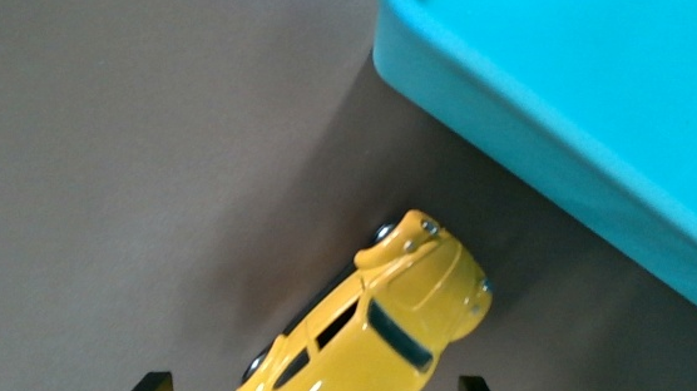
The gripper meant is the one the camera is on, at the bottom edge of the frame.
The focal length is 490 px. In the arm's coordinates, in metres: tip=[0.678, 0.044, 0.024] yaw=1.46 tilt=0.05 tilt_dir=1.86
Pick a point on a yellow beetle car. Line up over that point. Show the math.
Yellow beetle car: at (361, 346)
Going straight down, the gripper lands at: (319, 386)
Gap right in the picture ~ 0.013 m
Gap up in the picture ~ 0.016 m
Picture right, in the arm's axes = (cos(yaw), sin(yaw)) = (cos(1.46), sin(1.46)) = (0.111, 0.994)
Picture up, in the arm's axes = (-sin(yaw), cos(yaw)) = (-0.994, 0.111)
Move = gap right * picture right + gap up * picture up = 0.013 * (0.111, 0.994) + 0.016 * (-0.994, 0.111) = (-0.014, 0.015) m
New position = tip + move = (0.678, 0.044) + (-0.014, 0.015) = (0.664, 0.059) m
Distance to move = sqrt((-0.014)**2 + 0.015**2) = 0.021 m
Already lined up (within 0.02 m)? 0.021 >= 0.02, so no
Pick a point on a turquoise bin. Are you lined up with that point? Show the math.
Turquoise bin: at (599, 82)
Going straight down, the gripper lands at: (319, 386)
Gap right in the picture ~ 0.108 m
Gap up in the picture ~ 0.105 m
Picture right, in the arm's axes = (cos(yaw), sin(yaw)) = (cos(1.46), sin(1.46)) = (0.111, 0.994)
Picture up, in the arm's axes = (-sin(yaw), cos(yaw)) = (-0.994, 0.111)
Move = gap right * picture right + gap up * picture up = 0.108 * (0.111, 0.994) + 0.105 * (-0.994, 0.111) = (-0.092, 0.119) m
New position = tip + move = (0.678, 0.044) + (-0.092, 0.119) = (0.586, 0.163) m
Distance to move = sqrt((-0.092)**2 + 0.119**2) = 0.150 m
Lined up (within 0.02 m)? 0.150 >= 0.02, so no
